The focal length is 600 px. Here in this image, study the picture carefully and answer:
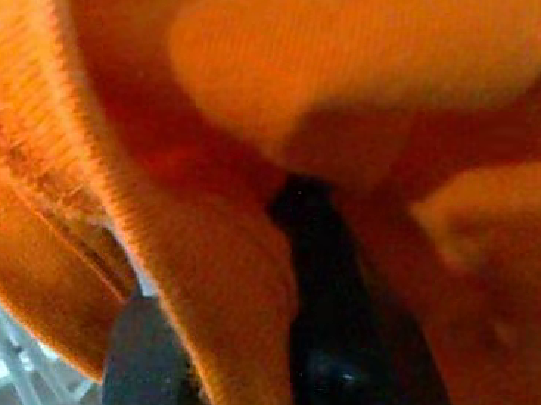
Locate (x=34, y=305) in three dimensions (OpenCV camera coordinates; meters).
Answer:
(-0.037, 0.016, 0.090)

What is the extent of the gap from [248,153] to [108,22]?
0.84 inches

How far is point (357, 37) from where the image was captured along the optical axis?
0.211 ft

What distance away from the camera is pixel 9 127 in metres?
0.057

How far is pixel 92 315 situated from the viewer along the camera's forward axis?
92 millimetres

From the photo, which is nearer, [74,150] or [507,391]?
[74,150]

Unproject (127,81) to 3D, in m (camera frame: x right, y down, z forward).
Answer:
(-0.015, -0.013, 0.061)

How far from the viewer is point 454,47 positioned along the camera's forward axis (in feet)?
0.217

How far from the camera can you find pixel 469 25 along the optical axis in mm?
67

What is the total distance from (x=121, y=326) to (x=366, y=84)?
38mm

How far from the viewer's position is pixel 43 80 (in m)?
0.052

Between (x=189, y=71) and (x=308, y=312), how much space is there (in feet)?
0.092

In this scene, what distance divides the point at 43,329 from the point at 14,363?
2.866ft

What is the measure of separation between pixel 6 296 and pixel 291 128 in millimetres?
54

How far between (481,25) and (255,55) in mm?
25

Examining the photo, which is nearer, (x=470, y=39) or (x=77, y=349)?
(x=470, y=39)

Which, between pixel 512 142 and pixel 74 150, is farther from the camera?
pixel 512 142

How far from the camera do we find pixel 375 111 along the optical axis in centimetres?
6.9

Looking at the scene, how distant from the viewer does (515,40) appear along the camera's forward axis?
6.8 centimetres

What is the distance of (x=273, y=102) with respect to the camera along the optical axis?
2.50 inches

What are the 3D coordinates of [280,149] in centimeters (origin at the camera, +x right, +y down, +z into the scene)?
(0.1, -0.6, 6.7)
